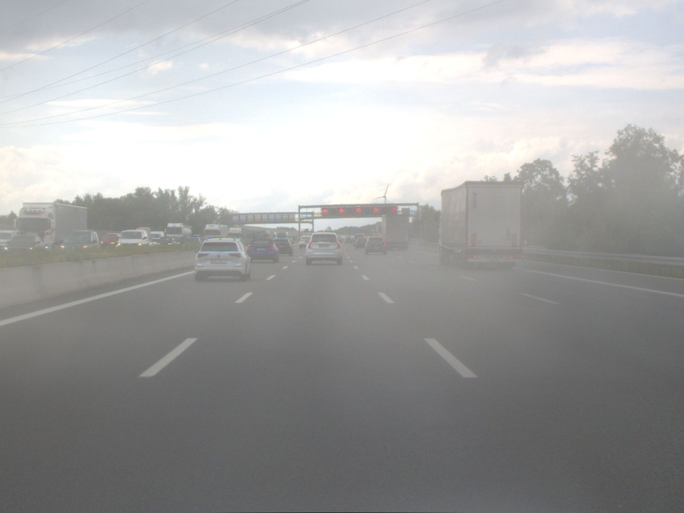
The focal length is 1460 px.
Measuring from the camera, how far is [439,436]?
11290mm

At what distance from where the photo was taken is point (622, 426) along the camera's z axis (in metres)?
11.9

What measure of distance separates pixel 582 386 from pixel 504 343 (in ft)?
19.9

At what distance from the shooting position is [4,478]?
932 centimetres

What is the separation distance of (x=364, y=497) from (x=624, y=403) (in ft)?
18.1

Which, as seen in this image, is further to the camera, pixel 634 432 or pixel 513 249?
pixel 513 249

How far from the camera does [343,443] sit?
35.2 ft

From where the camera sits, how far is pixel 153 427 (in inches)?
460

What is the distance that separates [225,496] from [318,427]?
3.49m

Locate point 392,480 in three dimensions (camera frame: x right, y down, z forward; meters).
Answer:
(0.32, 1.41, 9.31)

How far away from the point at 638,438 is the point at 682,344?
32.9ft

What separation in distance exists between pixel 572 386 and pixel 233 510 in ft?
24.4

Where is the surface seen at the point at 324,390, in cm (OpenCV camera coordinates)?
(-17, 133, 1454)

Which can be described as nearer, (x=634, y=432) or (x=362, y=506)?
(x=362, y=506)

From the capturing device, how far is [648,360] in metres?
18.2

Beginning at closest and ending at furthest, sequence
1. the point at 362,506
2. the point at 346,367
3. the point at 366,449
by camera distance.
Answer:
the point at 362,506, the point at 366,449, the point at 346,367

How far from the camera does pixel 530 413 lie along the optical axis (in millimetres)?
12853

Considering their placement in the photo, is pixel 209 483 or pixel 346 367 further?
pixel 346 367

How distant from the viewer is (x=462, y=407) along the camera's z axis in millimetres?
13362

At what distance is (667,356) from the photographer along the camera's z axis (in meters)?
19.2

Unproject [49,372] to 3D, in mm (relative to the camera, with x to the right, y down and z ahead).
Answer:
(-3280, 1300, 16413)

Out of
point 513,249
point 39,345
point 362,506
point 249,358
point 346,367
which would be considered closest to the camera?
point 362,506

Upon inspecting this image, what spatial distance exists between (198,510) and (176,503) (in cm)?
36
